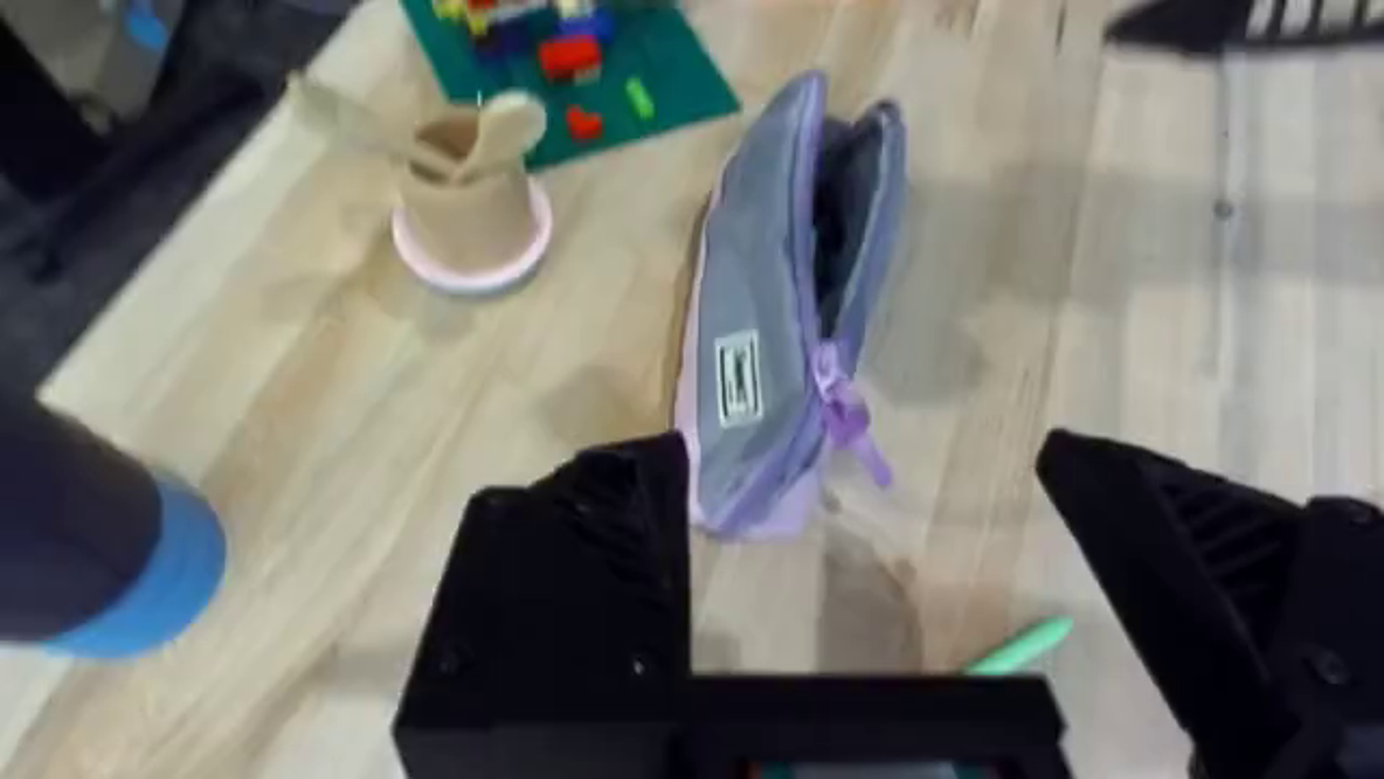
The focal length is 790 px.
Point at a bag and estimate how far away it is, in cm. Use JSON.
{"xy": [801, 226], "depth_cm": 32.2}
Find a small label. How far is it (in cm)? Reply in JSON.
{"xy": [738, 347], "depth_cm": 33.2}
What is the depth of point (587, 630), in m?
0.103
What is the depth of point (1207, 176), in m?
0.499
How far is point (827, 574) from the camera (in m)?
0.364
